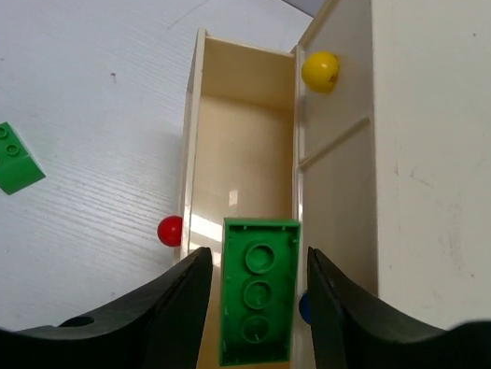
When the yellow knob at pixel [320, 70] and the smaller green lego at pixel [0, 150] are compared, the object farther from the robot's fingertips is the smaller green lego.
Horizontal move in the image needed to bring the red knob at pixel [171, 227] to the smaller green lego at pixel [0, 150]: left.
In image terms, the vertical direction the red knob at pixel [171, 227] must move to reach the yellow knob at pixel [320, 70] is up.
